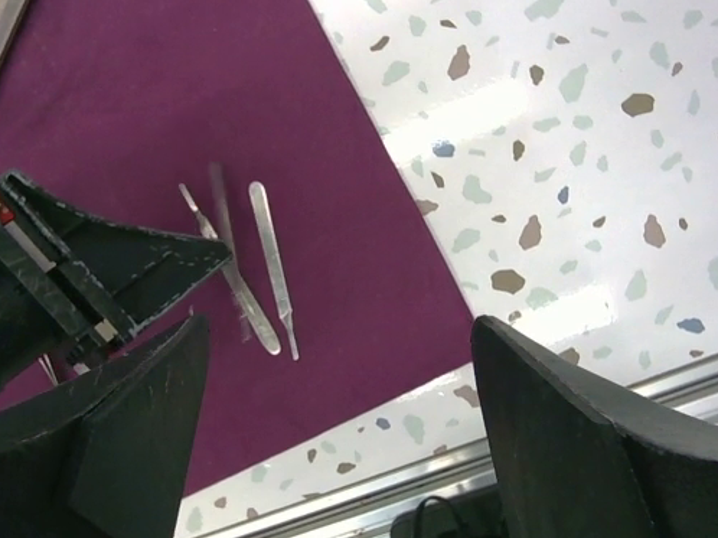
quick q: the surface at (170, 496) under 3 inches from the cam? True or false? False.
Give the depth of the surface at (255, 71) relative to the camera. The depth is 15.1 inches.
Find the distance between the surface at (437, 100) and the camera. The camera is 14.7 inches from the surface at (437, 100).
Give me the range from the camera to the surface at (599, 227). I'd say 14.4 inches.
